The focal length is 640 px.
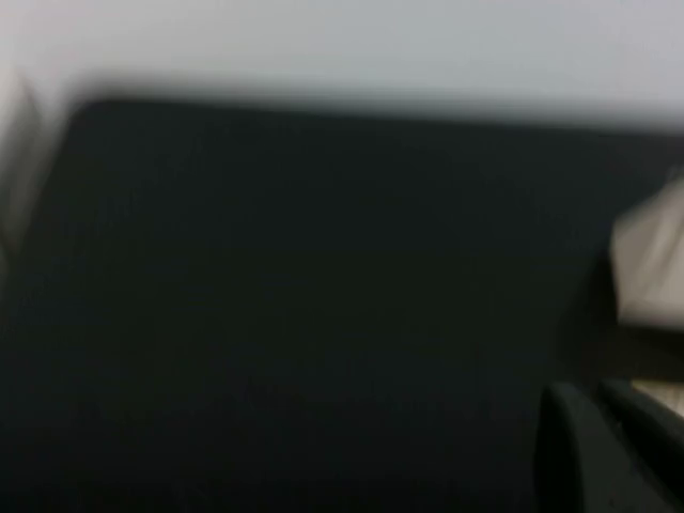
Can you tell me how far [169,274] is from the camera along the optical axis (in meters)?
0.416

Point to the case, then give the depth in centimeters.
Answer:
(649, 267), 39.5 centimeters

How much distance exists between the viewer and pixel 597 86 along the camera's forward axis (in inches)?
21.60

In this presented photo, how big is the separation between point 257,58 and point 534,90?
0.234m

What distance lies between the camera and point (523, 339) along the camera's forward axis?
0.411m

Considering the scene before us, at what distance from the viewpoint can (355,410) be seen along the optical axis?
369 millimetres

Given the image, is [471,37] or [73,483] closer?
[73,483]

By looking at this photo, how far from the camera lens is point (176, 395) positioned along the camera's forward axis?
36.5 centimetres

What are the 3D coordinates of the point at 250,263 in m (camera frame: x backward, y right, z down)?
(-0.428, -0.058, -0.001)

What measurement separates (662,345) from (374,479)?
0.691ft

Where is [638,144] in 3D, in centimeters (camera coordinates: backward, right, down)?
(-54.1, 25.0, -10.0)

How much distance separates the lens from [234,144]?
49.7cm

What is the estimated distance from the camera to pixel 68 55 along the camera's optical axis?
1.680 feet

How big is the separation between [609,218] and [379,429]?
250 mm

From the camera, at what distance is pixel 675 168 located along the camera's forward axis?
52.7cm

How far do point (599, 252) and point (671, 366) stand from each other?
9.3 cm
